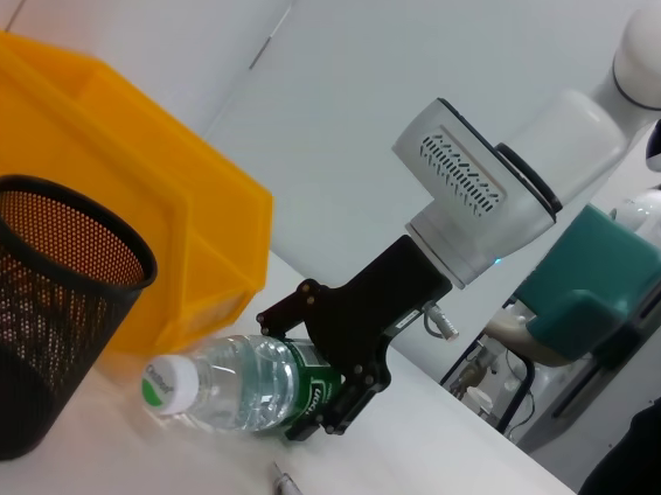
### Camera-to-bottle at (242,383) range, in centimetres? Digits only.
42.5

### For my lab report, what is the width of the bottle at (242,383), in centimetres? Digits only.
5.7

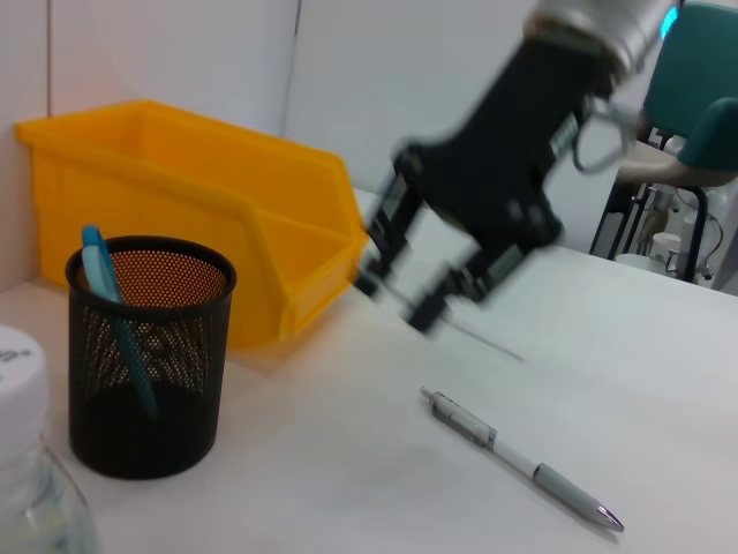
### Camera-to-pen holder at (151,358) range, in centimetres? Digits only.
33.8

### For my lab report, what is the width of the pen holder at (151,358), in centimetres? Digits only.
7.6

